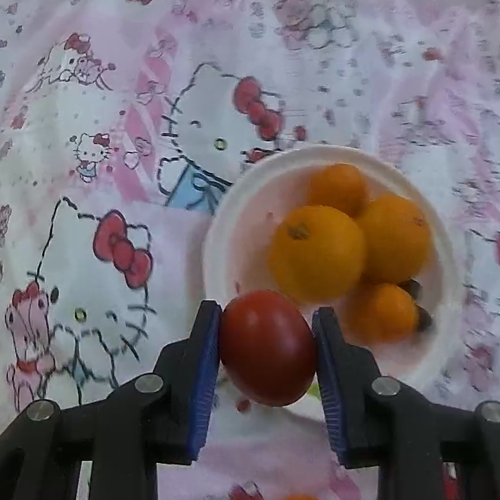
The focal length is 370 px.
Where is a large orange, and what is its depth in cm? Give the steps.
Location: (317, 248)
Endpoints: (268, 254), (365, 254)
Size in pixels = 365 − 268 = 97 px
True size ≈ 6.0 cm
Distance = focal length × true size / size in pixels = 370 × 6.0 / 97 = 22.9 cm
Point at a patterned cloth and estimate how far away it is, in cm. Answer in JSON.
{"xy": [205, 16], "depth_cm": 30.4}
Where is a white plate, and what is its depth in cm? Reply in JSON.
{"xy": [271, 189], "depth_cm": 25.8}
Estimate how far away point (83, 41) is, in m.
0.245
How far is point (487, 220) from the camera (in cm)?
29.7
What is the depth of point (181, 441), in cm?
6.5
